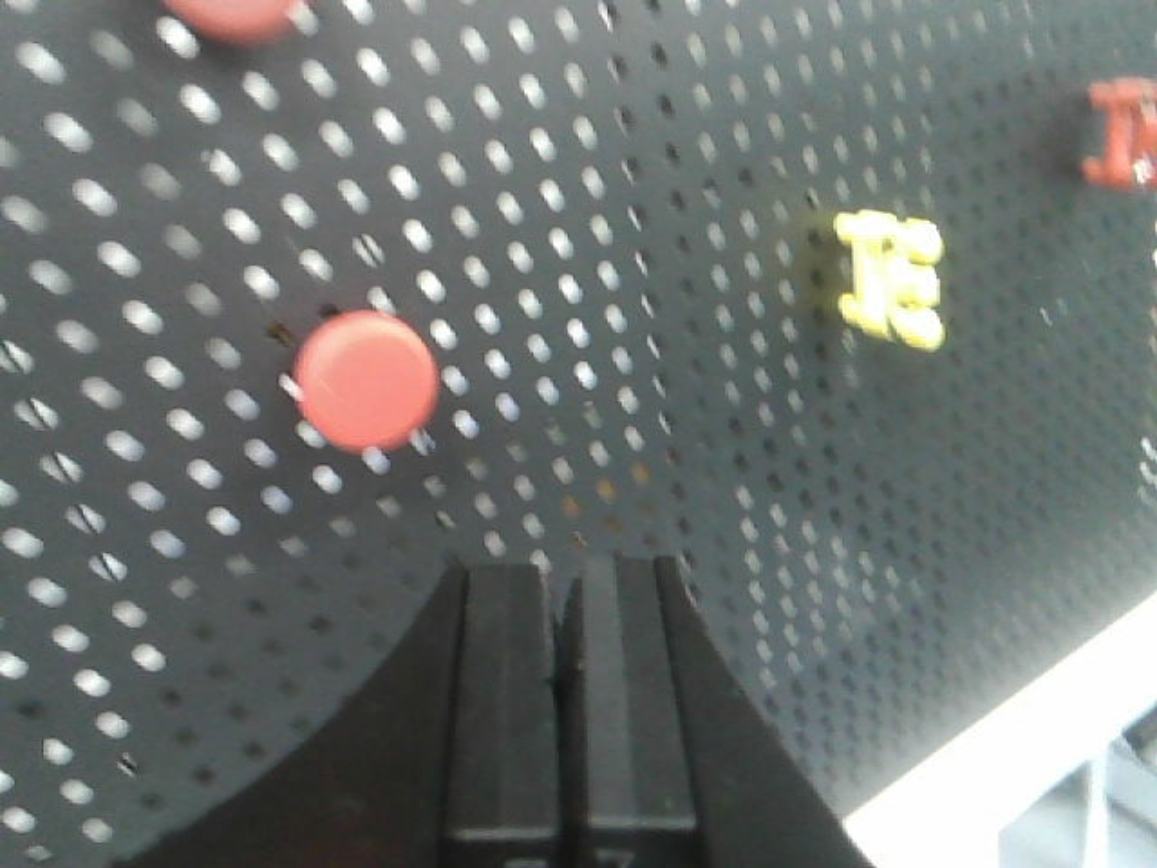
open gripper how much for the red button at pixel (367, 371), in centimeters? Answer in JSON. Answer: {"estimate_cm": 4.1}
